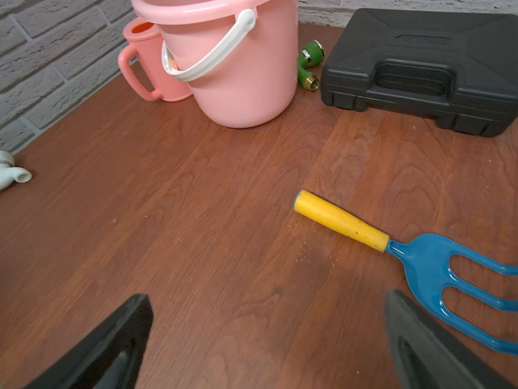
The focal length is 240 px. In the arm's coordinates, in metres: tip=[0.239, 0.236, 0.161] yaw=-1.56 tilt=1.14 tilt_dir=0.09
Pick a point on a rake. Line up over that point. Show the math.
Rake: at (417, 267)
Spot straight below the gripper: (301, 346)
Offset right in the image ≈ 0.116 m
Offset up in the image ≈ 0.056 m
Image right, in the arm's axes = (cos(yaw), sin(yaw)) = (cos(-1.56), sin(-1.56)) = (0.011, -1.000)
Image up, in the arm's axes = (-sin(yaw), cos(yaw)) = (1.000, 0.011)
Move = offset right * image right + offset up * image up = 0.116 * (0.011, -1.000) + 0.056 * (1.000, 0.011) = (0.057, -0.115) m
Goal = tip + move = (0.239, 0.236) + (0.057, -0.115) = (0.296, 0.121) m
Length of the move = sqrt(0.057^2 + (-0.115)^2) = 0.128 m
Lined up to begin with (within 0.02 m)? 0.128 >= 0.02, so no
